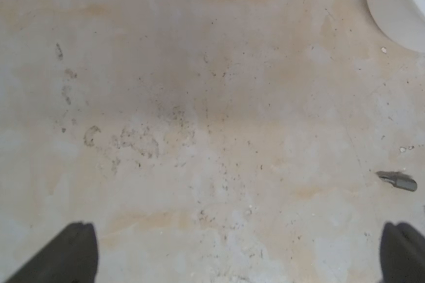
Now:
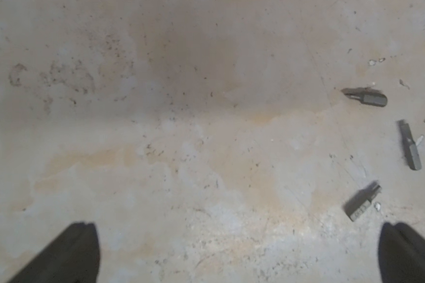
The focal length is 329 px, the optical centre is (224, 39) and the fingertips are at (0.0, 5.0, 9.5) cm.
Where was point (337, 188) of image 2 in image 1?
[371, 266]
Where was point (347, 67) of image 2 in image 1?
[380, 152]
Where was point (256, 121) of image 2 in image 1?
[300, 195]
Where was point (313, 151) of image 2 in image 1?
[349, 228]
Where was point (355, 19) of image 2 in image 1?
[388, 109]
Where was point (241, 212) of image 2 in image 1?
out of view
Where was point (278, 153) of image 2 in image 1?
[318, 228]
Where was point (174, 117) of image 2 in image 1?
[227, 186]
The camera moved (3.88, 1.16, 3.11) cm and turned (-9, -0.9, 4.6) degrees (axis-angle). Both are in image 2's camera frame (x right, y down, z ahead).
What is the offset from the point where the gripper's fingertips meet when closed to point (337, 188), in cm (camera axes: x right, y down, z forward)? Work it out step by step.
In image 1: (371, 266)
Lens distortion: small
Without the rotation = (371, 266) rotated by (9, 0.9, -4.6) degrees = (379, 187)
Shift in x = 379 - 337 = 42 px
Pixels from centre = 379 - 224 = 155 px
Depth = (focal length × move right - pixels from centre × move ahead) / shift = (329 × 3.88 - 155 × 3.11) / 42 = (1276.52 - 482.05) / 42 = 794.47 / 42 = 18.9 cm
Right of the camera ≈ 6.6 cm
Down from the camera ≈ 8.0 cm
From the fingertips = (right, down, depth) - fingertips = (6.6, 8.0, 18.9) - (0.0, 5.0, 9.5) = (6.6, 3.0, 9.4) cm
Is that point where the fingertips would close? no
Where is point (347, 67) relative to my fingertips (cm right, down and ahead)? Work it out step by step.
In image 1: (380, 152)
Lens distortion: small
Without the rotation = (380, 152) rotated by (9, 0.9, -4.6) degrees = (387, 85)
Shift in x = 387 - 347 = 40 px
Pixels from centre = 387 - 224 = 163 px
Depth = (focal length × move right - pixels from centre × move ahead) / shift = (329 × 3.88 - 163 × 3.11) / 40 = (1276.52 - 506.93) / 40 = 769.59 / 40 = 19.2 cm
Right of the camera = (x - centre x) × depth / focal length = (347 - 224) × 19.2 / 329 = 7.2 cm
Down from the camera = (y - centre y) × depth / focal length = (67 - 39) × 19.2 / 329 = 1.6 cm
From the fingertips = (right, down, depth) - fingertips = (7.2, 1.6, 19.2) - (0.0, 5.0, 9.5) = (7.2, -3.4, 9.7) cm
Is that point where the fingertips would close? no
